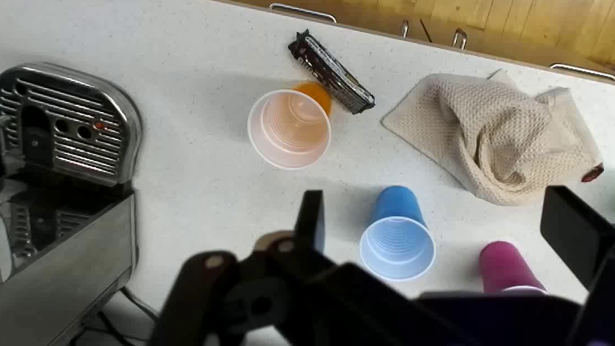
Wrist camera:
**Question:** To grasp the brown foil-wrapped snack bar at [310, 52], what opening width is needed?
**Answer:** Approximately 34 millimeters

